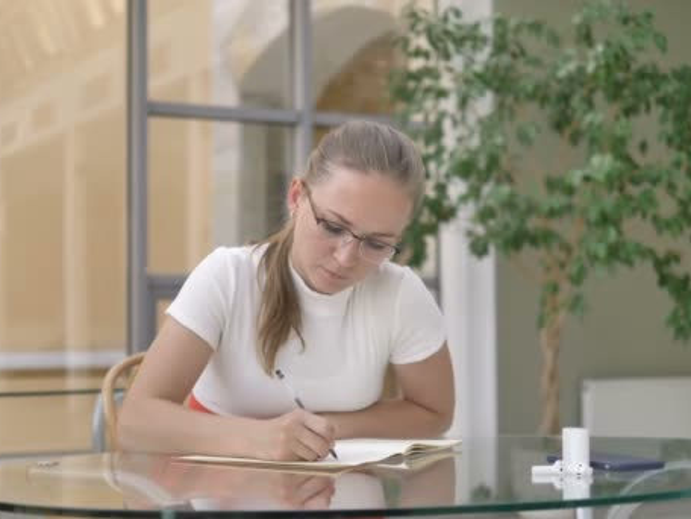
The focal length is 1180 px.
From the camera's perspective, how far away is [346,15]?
5195 mm

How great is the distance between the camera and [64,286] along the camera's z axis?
4.78 meters

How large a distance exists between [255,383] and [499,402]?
11.1 ft

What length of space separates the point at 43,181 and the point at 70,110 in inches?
12.3

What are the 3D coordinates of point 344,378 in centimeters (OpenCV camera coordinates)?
(0, 20, 201)

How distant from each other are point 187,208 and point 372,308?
285cm

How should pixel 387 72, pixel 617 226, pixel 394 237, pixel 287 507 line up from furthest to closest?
1. pixel 387 72
2. pixel 617 226
3. pixel 394 237
4. pixel 287 507

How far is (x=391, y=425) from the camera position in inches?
79.2

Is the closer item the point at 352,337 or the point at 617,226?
the point at 352,337

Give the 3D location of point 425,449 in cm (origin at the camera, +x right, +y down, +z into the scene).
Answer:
(12, 30, 185)

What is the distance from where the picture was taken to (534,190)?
4640 mm

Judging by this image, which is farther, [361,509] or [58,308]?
[58,308]

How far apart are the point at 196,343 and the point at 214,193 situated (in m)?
2.98

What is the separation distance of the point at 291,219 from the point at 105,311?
2910 mm

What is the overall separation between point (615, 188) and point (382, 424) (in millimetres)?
2609

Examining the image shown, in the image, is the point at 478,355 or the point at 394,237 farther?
the point at 478,355

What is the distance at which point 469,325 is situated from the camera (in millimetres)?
5237

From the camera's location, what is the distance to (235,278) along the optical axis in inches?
79.5

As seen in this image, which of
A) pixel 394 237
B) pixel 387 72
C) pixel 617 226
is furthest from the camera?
pixel 387 72

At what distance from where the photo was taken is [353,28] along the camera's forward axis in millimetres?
5203

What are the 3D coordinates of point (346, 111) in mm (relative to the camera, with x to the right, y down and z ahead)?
(3, -645, 5172)

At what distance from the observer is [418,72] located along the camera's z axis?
4763mm

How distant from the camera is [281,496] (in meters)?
1.36
